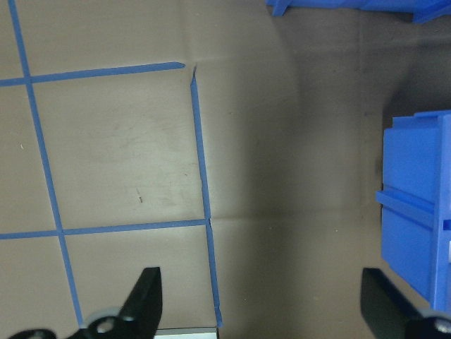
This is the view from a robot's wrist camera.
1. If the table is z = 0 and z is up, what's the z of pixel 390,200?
8.2 centimetres
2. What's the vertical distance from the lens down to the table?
48.0 centimetres
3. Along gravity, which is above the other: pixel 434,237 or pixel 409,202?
pixel 434,237
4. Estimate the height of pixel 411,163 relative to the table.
11.3 centimetres
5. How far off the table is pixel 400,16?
0.0 centimetres
